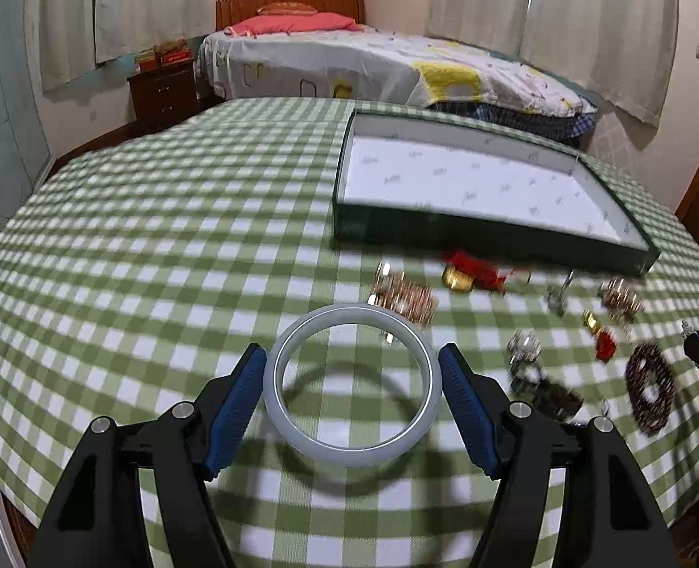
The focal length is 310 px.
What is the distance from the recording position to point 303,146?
33.1 cm

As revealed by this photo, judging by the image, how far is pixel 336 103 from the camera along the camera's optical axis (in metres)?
0.51

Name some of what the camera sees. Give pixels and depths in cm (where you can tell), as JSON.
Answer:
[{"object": "counter", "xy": [154, 249], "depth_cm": 20.7}, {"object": "gold beaded bracelet", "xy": [406, 297]}, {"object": "dark red beaded ring", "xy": [650, 389]}, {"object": "shallow rectangular tray", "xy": [453, 234], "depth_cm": 20.6}]

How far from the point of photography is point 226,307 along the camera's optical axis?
178mm

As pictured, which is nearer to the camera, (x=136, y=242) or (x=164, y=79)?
(x=136, y=242)

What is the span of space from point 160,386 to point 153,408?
0.01 metres

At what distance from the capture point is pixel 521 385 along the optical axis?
0.483ft

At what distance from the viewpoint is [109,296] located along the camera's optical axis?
0.17m

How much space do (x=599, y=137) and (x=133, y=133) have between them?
120.93 inches

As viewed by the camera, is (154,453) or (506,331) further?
(506,331)

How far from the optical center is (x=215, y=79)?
1.49m

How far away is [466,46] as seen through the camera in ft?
4.84

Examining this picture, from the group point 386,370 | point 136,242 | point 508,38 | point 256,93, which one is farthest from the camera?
point 508,38

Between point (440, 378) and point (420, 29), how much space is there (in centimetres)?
266.6

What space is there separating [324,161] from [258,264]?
160 mm

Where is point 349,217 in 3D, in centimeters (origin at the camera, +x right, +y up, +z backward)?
(0.0, 4.5, -20.3)

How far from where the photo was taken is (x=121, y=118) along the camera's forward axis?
160.7cm

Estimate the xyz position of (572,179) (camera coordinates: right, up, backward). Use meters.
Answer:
(0.326, 0.150, -0.344)
